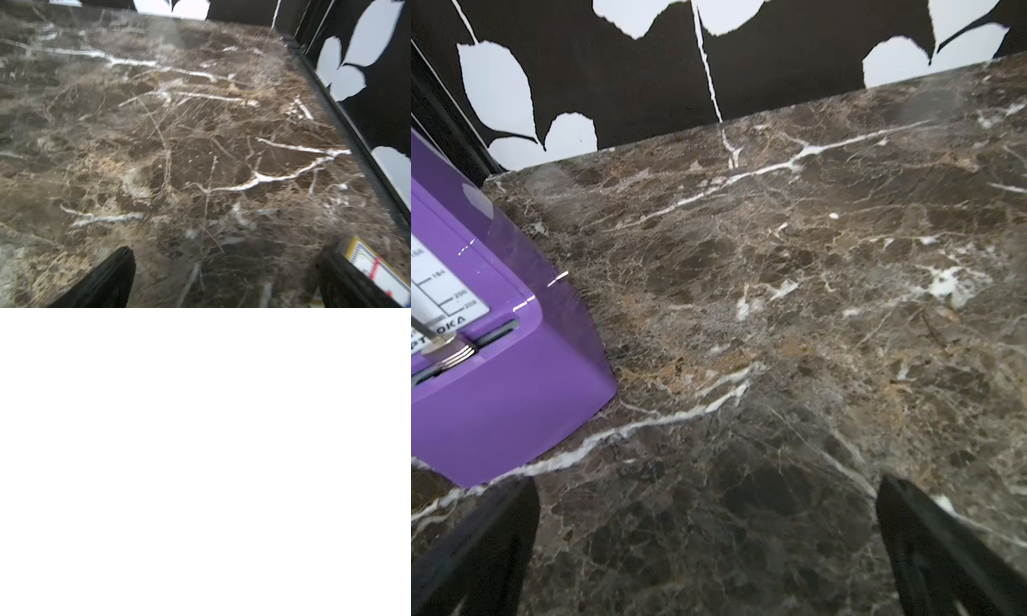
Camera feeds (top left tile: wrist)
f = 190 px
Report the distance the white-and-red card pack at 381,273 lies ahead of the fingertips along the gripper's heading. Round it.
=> 2 cm.
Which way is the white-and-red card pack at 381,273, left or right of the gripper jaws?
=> Right.
